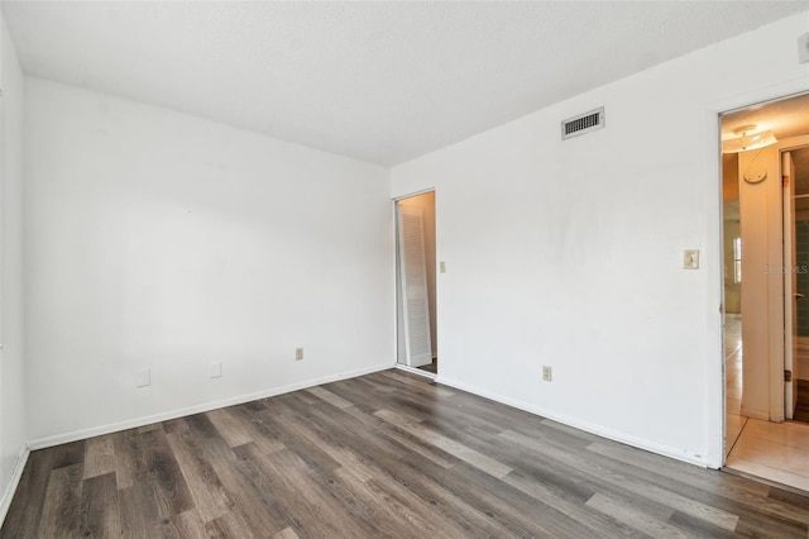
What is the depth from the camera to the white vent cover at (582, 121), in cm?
268.2
